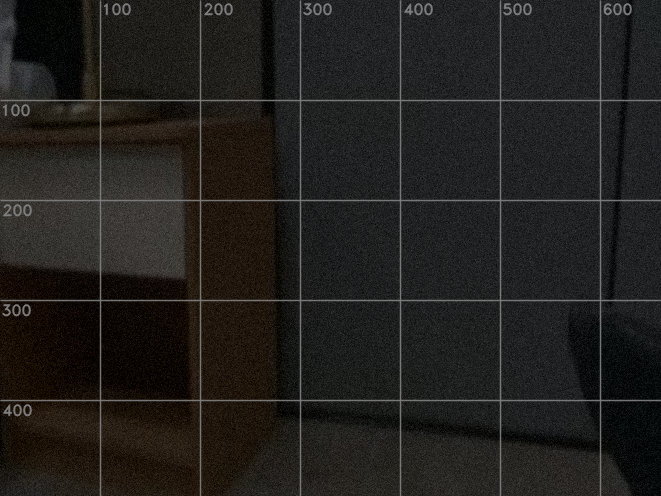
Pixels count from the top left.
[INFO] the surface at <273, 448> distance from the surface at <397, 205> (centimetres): 38
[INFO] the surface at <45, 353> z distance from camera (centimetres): 121
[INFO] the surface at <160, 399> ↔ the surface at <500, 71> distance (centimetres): 69
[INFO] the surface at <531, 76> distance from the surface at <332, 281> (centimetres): 41
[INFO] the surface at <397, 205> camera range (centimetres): 127
